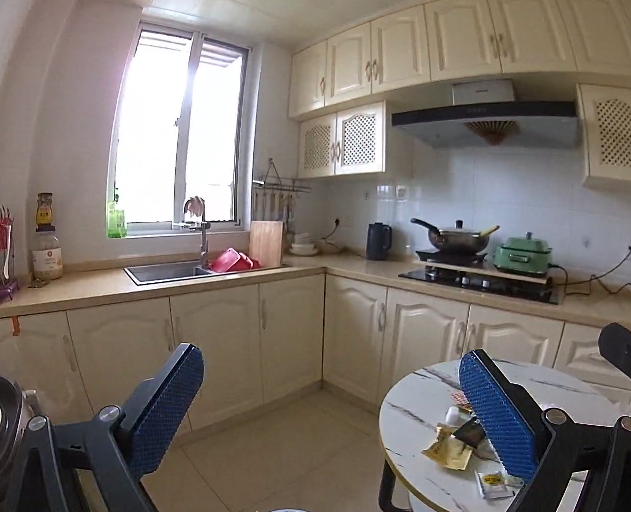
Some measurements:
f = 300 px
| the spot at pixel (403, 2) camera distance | 131cm |
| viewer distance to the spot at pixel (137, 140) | 153cm |
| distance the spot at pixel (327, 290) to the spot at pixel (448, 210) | 89cm |
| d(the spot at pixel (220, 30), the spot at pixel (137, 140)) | 101cm |
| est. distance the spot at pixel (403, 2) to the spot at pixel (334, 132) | 103cm |
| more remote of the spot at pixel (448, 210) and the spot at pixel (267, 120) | the spot at pixel (267, 120) |
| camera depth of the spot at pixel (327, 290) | 175cm |
